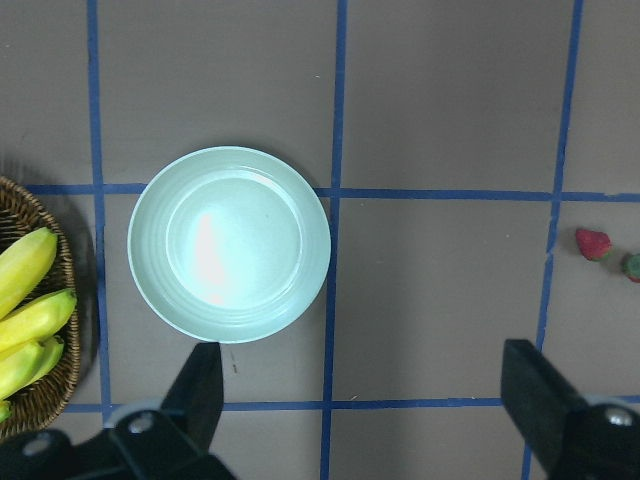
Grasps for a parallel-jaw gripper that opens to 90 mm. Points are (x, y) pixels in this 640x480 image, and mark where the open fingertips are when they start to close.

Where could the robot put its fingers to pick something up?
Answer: [[580, 266], [593, 221]]

